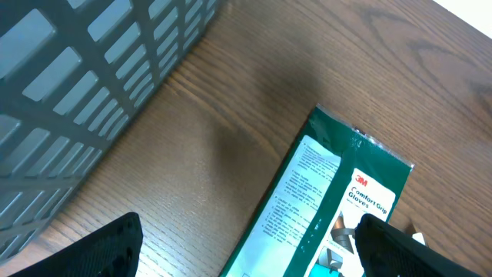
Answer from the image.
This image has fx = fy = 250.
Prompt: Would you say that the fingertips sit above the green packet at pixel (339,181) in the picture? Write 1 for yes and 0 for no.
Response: 0

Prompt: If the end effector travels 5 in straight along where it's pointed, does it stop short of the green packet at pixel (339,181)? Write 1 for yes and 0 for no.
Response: 1

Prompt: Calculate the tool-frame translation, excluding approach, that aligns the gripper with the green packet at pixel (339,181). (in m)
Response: 0.104 m to the right, 0.093 m down

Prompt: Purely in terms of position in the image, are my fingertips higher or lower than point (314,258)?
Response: higher

